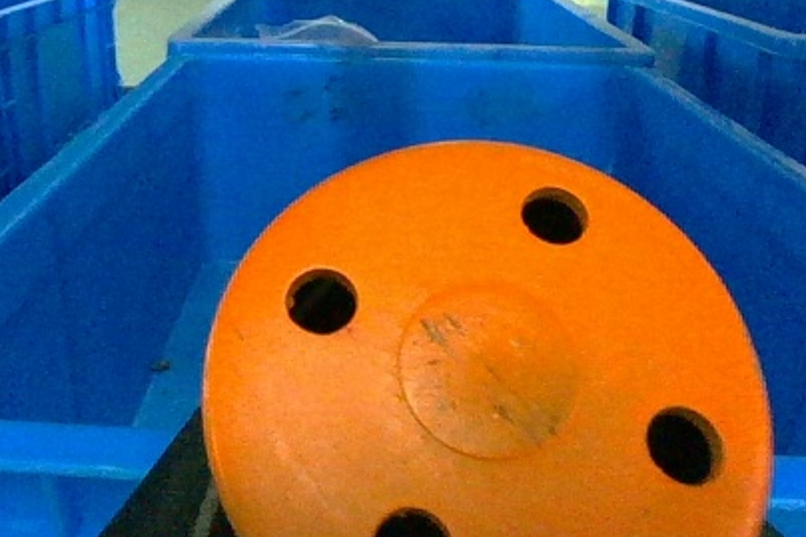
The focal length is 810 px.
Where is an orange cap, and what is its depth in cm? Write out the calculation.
Position in the image: (487, 408)
Edges: (204, 409), (767, 409)
Size in pixels = 767 - 204 = 563 px
True size ≈ 4.6 cm
Distance from the camera = focal length · true size / size in pixels = 810 · 4.6 / 563 = 6.6 cm
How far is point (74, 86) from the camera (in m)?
0.86
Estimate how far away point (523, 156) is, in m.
0.07
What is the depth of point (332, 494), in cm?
6.3
